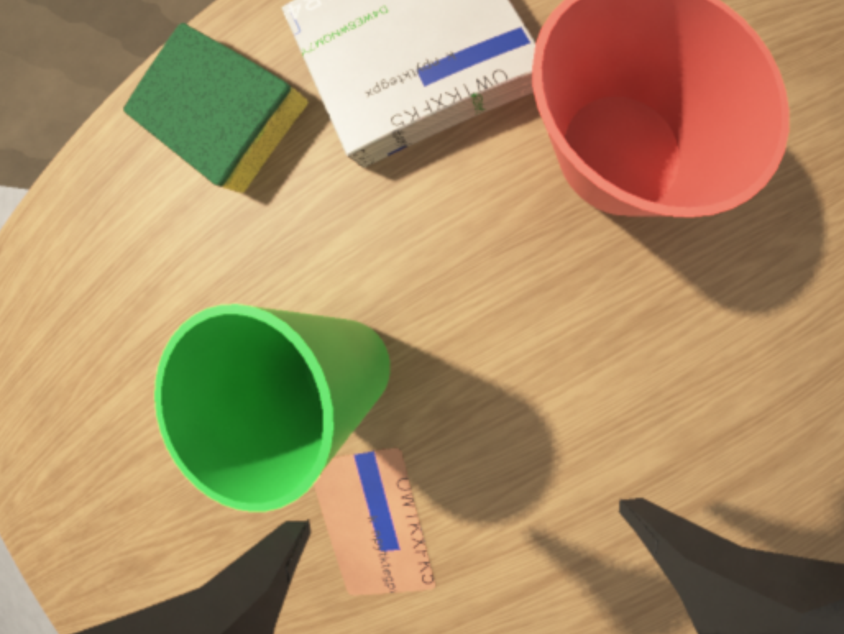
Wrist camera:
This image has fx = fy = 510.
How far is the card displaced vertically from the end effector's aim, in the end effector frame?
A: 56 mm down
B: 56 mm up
A: 56 mm down
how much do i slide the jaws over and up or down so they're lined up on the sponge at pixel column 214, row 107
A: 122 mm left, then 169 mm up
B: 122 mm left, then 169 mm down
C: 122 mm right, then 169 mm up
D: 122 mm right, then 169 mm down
A: 122 mm left, then 169 mm up
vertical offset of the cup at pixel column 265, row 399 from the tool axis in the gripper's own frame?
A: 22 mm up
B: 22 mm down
A: 22 mm up
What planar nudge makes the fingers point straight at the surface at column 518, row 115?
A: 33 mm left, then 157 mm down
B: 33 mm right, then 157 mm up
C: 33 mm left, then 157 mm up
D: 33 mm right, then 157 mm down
B: 33 mm right, then 157 mm up
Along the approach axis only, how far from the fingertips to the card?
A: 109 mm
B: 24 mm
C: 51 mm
A: 109 mm
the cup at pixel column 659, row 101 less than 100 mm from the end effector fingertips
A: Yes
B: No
B: No
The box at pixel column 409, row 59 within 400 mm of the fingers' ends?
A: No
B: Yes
B: Yes
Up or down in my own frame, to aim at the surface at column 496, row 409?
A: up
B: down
A: up
